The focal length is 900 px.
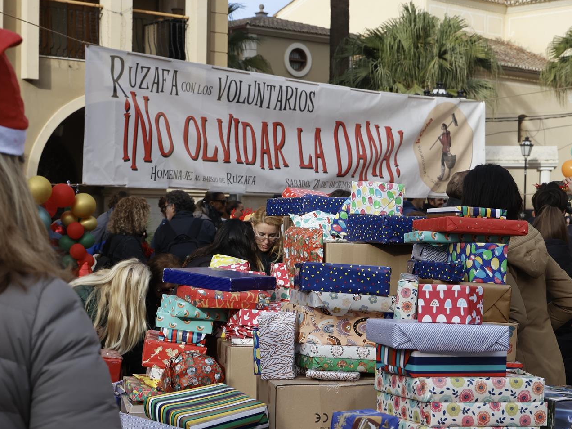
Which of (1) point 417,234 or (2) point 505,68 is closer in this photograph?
(1) point 417,234

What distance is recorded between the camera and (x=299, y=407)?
363 cm

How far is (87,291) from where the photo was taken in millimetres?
5077

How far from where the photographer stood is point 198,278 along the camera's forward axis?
178 inches

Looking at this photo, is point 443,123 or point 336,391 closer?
point 336,391

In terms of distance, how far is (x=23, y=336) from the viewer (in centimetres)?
152

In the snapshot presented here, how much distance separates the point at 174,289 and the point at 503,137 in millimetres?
35453

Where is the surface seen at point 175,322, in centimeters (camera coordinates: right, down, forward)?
(-56, 54, 448)

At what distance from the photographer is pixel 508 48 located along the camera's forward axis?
42504mm

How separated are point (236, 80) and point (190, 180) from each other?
2.94 ft

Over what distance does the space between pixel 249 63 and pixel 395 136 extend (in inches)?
676

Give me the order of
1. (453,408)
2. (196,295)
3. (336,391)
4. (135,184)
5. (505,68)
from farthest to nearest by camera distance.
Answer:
(505,68) > (135,184) > (196,295) > (336,391) > (453,408)

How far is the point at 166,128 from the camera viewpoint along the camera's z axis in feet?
22.1

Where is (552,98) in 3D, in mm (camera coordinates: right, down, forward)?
(11207, -4858, 37858)

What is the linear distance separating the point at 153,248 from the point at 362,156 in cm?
208

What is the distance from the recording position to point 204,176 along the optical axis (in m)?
7.03

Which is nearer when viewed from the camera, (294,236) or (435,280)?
(435,280)

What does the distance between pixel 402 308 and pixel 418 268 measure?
2.31 feet

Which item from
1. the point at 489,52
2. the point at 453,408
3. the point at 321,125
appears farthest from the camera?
the point at 489,52

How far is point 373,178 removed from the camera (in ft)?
26.3

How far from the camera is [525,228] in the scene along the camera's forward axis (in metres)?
3.96

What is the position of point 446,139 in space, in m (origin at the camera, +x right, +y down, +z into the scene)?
(1.52, -0.71, 8.53)

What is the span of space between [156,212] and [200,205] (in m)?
6.12
